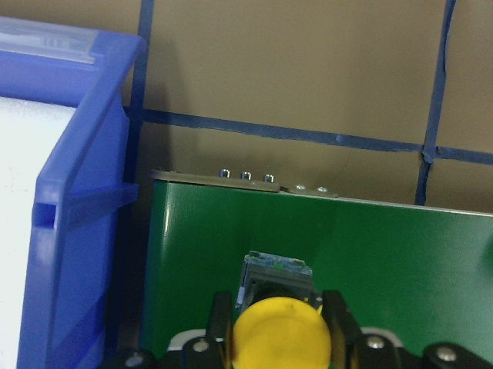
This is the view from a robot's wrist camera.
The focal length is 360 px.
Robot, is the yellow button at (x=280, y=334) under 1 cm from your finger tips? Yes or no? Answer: no
